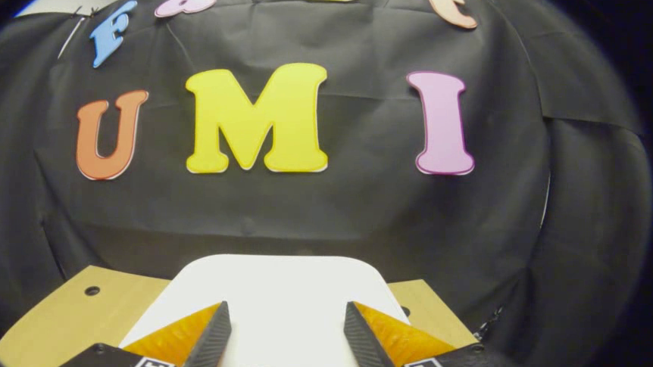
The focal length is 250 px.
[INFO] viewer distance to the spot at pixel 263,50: 0.508 metres
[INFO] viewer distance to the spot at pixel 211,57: 0.495 metres
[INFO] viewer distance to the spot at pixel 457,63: 0.518 metres
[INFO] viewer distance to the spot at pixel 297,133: 0.532 metres
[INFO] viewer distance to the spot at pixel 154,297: 0.442 metres
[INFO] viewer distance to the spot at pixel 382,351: 0.083 metres
